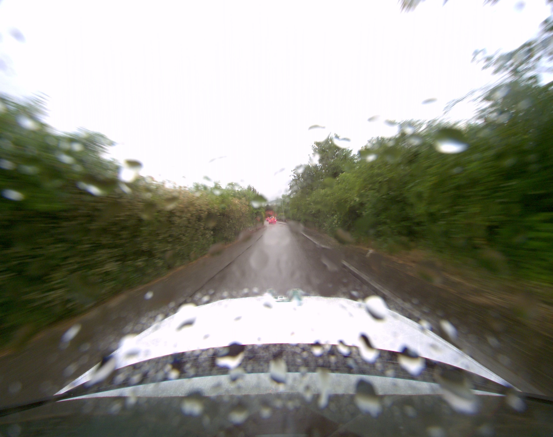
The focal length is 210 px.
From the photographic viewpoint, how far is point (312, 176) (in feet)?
76.0

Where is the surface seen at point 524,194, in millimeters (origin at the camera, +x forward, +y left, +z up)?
(2996, -3541, 331)

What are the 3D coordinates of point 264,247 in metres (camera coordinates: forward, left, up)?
(11.78, 0.88, -1.68)

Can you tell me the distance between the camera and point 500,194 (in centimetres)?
364

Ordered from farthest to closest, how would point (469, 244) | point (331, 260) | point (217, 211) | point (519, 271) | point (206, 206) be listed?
point (217, 211)
point (206, 206)
point (331, 260)
point (469, 244)
point (519, 271)

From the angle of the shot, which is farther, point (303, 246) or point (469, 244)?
point (303, 246)

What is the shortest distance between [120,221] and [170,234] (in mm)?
2087

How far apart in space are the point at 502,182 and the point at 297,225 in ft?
111

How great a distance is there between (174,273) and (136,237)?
6.63 ft

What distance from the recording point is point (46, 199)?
2536mm

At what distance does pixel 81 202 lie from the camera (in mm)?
2990

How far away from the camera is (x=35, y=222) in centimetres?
274

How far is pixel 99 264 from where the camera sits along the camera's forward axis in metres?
3.65

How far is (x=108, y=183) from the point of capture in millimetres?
3293

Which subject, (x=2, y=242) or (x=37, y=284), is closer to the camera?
(x=2, y=242)

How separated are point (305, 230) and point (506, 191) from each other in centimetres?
2089

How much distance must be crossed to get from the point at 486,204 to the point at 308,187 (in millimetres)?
19533

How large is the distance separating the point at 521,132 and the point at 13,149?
6301 mm

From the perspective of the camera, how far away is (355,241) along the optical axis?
30.6ft

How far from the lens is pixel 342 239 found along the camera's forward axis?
452 inches

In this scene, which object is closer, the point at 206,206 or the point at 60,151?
the point at 60,151

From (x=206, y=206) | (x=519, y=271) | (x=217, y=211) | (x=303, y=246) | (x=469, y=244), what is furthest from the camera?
(x=303, y=246)

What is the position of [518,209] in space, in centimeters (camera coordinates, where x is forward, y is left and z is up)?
(332, -383, 13)
